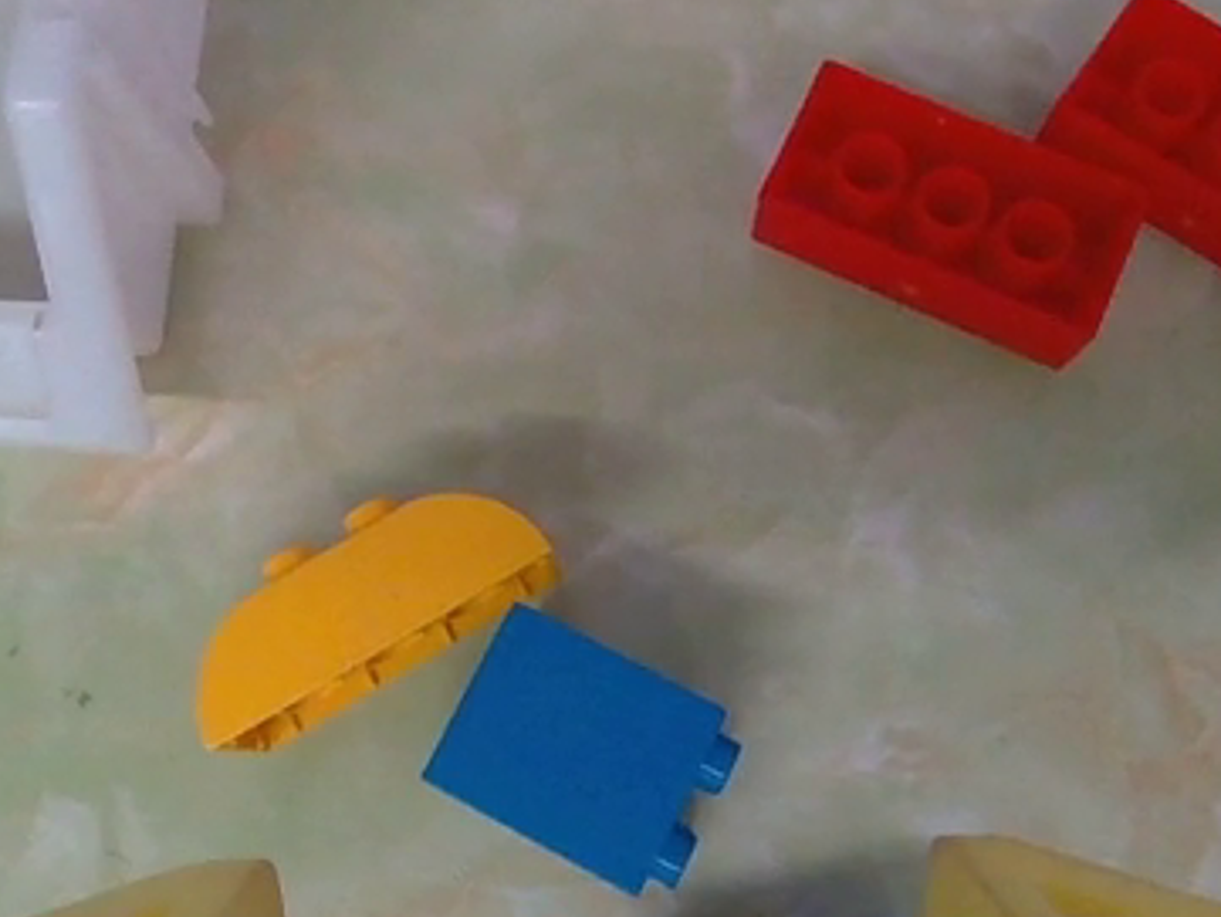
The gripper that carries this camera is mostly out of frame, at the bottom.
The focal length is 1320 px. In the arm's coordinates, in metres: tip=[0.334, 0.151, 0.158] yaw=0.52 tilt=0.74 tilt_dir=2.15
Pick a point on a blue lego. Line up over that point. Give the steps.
Blue lego: at (580, 742)
Where the gripper would land: (649, 858)
Error right in the image ≈ -0.010 m
Error up in the image ≈ 0.017 m
Image right, in the arm's axes = (cos(yaw), sin(yaw)) = (cos(0.52), sin(0.52)) = (0.868, 0.497)
Image up, in the arm's axes = (-sin(yaw), cos(yaw)) = (-0.497, 0.868)
Move = error right × image right + error up × image up = -0.010 × (0.868, 0.497) + 0.017 × (-0.497, 0.868) = (-0.017, 0.010) m
Goal = tip + move = (0.334, 0.151) + (-0.017, 0.010) = (0.317, 0.161) m
Distance to move = √((-0.017)² + 0.010²) = 0.01972 m
Lined up before moving (within 0.02 m)? 0.01972 < 0.02, so yes
